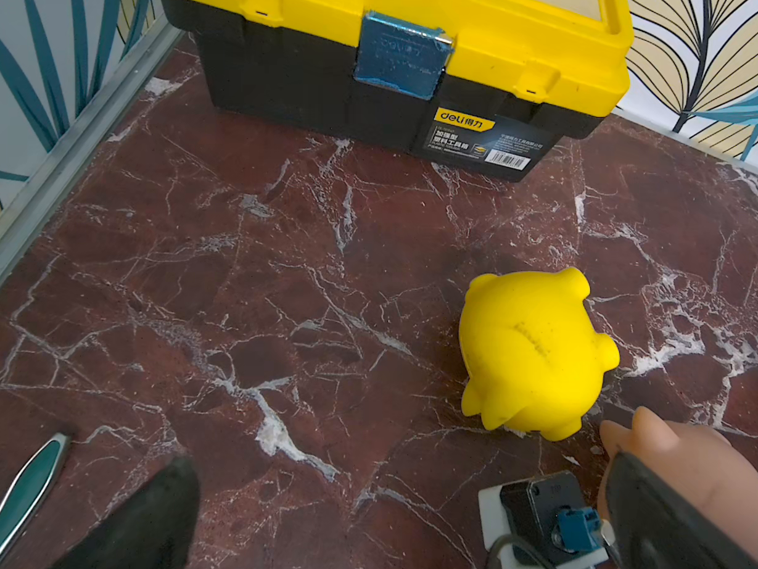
### Suppose two grippers wait at opposite side edges of the image. Which one, right or left, has the shorter reach to the yellow piggy bank? Return JSON.
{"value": "right"}

### Is 'go left' good advice for getting the gripper to the yellow piggy bank, judging by the camera view? Return JSON.
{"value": "no"}

